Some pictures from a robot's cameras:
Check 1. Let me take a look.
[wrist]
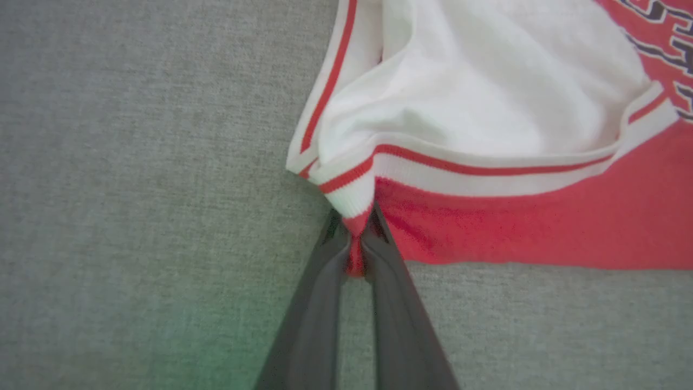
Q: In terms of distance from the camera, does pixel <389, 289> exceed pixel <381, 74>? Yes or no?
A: No
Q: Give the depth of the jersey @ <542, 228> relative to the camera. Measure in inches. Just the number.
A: 3.9
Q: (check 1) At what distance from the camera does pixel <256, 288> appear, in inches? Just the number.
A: 3.6
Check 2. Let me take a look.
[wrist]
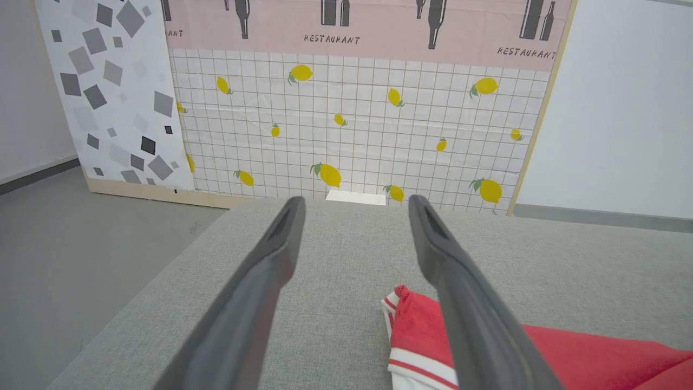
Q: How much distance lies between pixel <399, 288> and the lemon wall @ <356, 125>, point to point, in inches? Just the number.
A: 28.7
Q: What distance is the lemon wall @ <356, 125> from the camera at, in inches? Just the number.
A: 35.9
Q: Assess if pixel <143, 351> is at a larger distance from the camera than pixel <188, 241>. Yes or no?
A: No
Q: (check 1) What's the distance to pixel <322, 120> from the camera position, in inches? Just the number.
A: 3.7
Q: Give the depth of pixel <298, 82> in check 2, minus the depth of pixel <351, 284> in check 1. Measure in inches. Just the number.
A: 30.8
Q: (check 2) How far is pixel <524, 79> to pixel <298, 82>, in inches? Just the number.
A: 27.9
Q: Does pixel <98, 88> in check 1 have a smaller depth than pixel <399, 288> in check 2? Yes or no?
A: Yes
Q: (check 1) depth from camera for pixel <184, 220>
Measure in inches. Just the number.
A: 3.6
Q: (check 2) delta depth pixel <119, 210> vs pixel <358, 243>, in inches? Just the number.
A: 29.8
